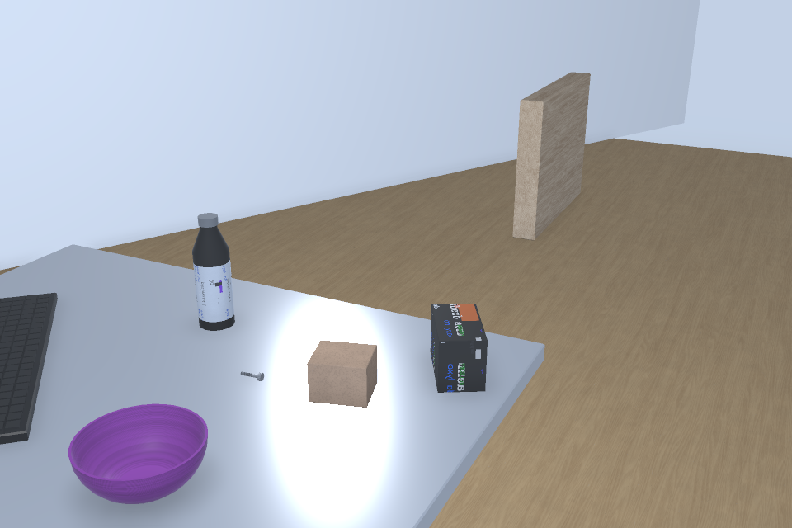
[request] how far is it the bowl @ (139, 452) to the box @ (342, 374)
Round it. Tell me briefly.
[reply] The direct distance between the bowl @ (139, 452) and the box @ (342, 374) works out to 1 foot.
[request] So how far away from us is the bowl @ (139, 452) in this picture? Round it. Tell me briefly.
[reply] From the viewpoint of this photo, the bowl @ (139, 452) is 3 feet away.
[request] The spot at pixel (315, 369) further away than the bottle @ (213, 275)? (yes/no)
[reply] no
[request] Range to the spot at pixel (137, 42)? Round it. Tell me briefly.
[reply] From where the picture was taken, the spot at pixel (137, 42) is about 11 feet away.
